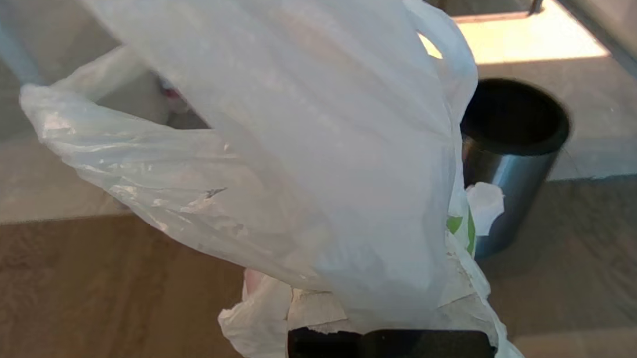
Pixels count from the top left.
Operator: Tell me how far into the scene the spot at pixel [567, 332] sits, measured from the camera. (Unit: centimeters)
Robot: 69.7 centimeters.
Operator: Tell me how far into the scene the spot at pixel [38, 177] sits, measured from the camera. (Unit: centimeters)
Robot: 107.0 centimeters.
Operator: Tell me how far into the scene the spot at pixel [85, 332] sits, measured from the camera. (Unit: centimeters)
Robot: 76.9 centimeters.
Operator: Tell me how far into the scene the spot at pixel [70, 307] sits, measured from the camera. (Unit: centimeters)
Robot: 80.7 centimeters.
